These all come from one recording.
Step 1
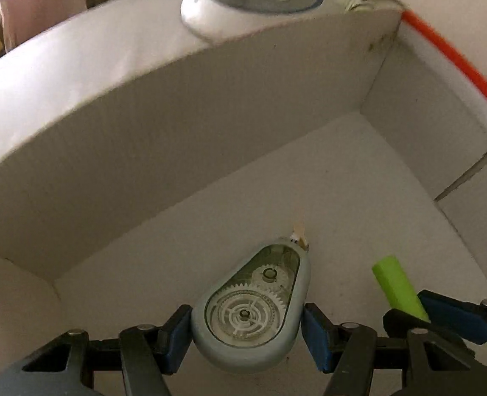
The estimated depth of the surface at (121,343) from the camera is 85 mm.
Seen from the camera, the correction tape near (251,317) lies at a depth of 129 mm.
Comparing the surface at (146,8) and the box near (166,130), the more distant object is the surface at (146,8).
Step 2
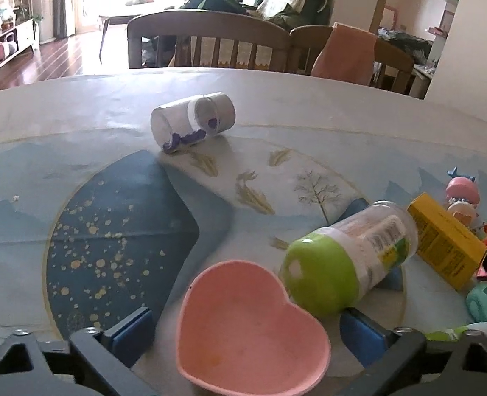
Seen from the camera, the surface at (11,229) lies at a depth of 178 mm.
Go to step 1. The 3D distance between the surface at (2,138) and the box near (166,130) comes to 204 mm.
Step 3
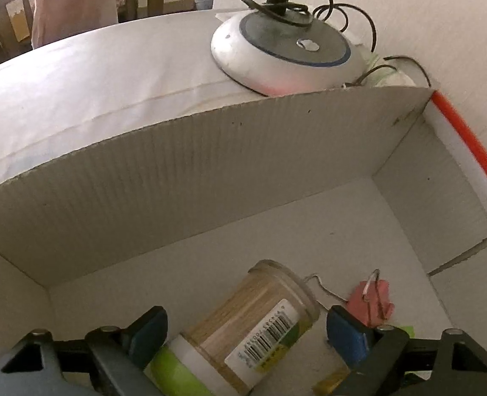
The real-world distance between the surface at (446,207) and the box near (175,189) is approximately 176 mm.
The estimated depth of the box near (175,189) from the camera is 154 mm.
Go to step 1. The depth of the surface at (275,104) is 179 mm.
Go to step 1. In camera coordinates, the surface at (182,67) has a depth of 122 mm.
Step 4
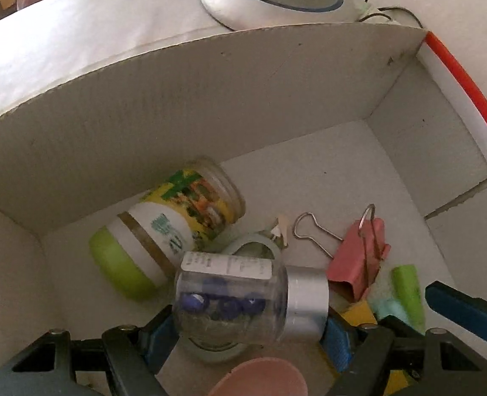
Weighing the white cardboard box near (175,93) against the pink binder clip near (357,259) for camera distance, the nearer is the white cardboard box.
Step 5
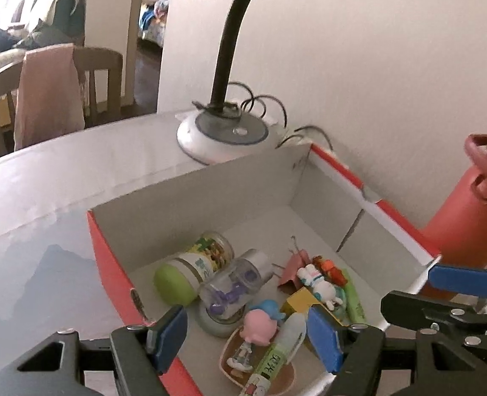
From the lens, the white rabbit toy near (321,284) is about 305 mm away.
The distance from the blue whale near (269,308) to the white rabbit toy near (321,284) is 74 mm.
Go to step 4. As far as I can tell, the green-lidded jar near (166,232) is 143 mm from the camera.
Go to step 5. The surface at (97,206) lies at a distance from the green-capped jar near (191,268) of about 101 mm.
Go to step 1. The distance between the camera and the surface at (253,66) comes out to 145 mm.
